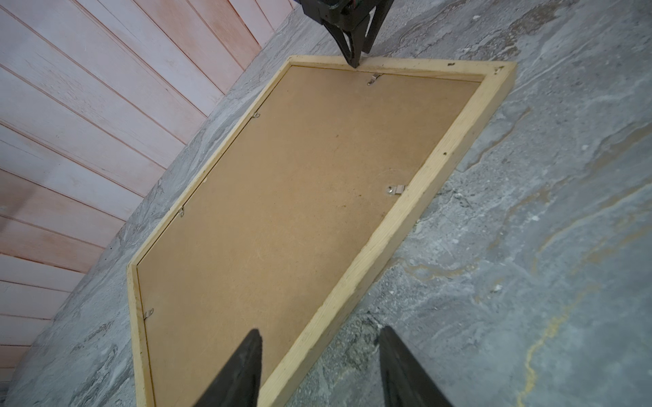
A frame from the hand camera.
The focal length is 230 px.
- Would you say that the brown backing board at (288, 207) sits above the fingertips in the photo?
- Yes.
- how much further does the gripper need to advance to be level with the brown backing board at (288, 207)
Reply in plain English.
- The axial distance from the jaws to the brown backing board at (288, 207) is 167mm.
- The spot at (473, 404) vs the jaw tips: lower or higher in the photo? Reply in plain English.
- In the photo, the spot at (473, 404) appears lower than the jaw tips.
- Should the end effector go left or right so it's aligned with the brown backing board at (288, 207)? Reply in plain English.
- The lateral correction needed for the brown backing board at (288, 207) is to the left.
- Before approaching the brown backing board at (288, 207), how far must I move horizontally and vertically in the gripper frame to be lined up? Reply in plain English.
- The in-plane displacement from the gripper axis to the brown backing board at (288, 207) amounts to 31mm to the left and 23mm down.
